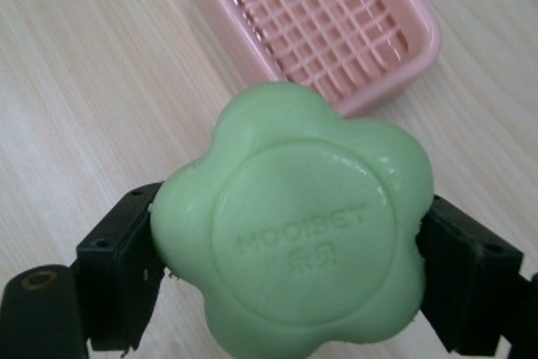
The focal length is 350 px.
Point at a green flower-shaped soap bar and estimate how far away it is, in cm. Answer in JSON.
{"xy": [285, 217], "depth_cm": 6.7}
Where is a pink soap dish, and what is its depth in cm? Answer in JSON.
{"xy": [345, 40], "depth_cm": 17.9}
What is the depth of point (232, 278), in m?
0.069
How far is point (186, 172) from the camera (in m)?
0.074
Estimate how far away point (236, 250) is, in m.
0.068
